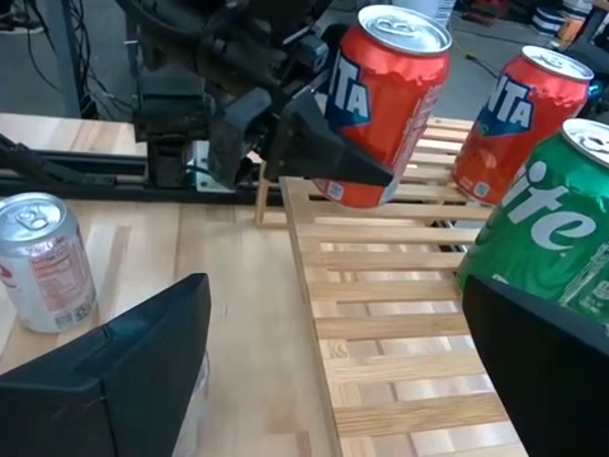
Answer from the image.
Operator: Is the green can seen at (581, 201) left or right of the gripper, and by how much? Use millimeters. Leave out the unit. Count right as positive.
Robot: +118
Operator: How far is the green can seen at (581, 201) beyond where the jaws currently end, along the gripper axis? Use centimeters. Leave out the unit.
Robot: 9.0
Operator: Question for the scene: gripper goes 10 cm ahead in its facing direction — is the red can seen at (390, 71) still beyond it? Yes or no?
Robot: yes
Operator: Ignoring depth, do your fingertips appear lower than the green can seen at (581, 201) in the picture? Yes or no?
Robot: yes
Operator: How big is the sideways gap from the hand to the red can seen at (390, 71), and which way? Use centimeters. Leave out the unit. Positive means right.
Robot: +3.2
